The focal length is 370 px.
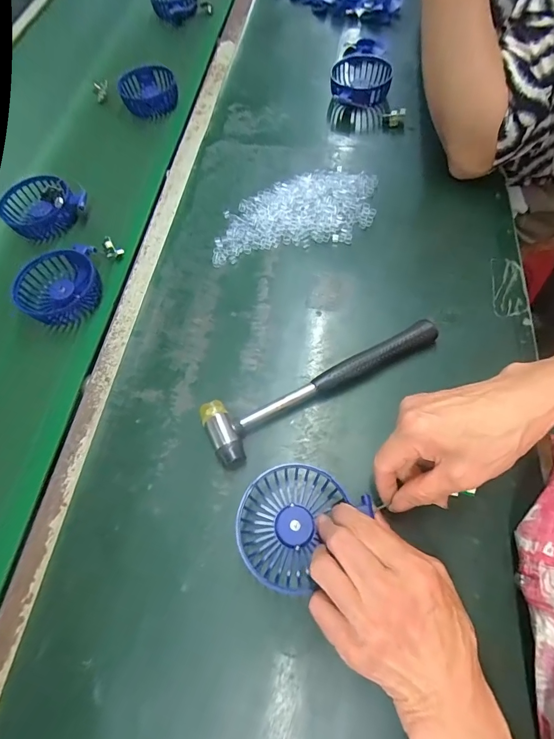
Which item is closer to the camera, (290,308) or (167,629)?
(167,629)

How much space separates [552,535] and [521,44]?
44.8 cm

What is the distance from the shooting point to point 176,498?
325 millimetres

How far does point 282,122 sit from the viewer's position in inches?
21.53

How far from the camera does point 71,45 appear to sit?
1.244 meters

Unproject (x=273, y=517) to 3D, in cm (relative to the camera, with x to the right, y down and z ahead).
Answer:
(-0.3, 12.2, 31.0)

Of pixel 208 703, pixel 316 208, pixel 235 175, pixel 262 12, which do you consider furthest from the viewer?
pixel 262 12

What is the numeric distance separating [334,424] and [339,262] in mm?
192

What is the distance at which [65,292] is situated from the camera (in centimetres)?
43.3

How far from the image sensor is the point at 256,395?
0.363 m

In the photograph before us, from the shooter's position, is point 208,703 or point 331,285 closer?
point 208,703

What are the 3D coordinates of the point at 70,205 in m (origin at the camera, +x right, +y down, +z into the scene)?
(-0.263, -0.210, 0.484)

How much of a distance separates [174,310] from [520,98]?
41.6 cm

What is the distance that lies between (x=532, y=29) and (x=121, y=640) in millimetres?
645

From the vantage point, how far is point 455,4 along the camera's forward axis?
1.163 ft

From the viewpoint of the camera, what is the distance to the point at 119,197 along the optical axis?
0.669 m

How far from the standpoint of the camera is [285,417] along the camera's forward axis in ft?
1.162

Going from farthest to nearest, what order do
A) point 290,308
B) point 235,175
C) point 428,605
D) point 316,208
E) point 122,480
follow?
point 235,175 > point 316,208 > point 290,308 > point 122,480 > point 428,605

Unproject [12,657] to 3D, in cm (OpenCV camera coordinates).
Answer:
(-19.9, 21.6, 28.9)

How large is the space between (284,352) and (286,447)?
96 millimetres

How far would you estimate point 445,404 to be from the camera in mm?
251

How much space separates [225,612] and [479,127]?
533 millimetres

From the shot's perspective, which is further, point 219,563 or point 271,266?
point 271,266
